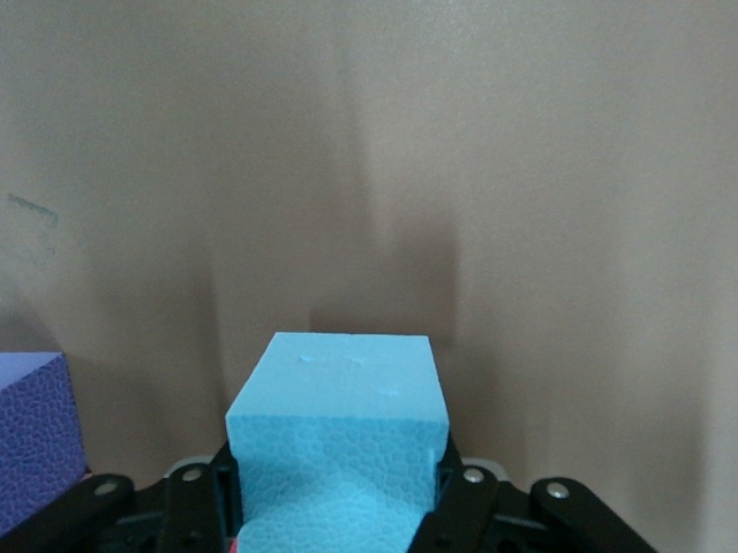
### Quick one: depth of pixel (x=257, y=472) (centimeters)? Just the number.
11.9

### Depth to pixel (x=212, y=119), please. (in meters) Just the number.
0.166

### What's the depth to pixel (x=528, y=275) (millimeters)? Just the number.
178

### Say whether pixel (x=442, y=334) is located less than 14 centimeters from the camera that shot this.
No

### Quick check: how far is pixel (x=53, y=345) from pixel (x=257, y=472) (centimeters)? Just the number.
12.9

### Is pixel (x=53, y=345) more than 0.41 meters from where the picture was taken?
No

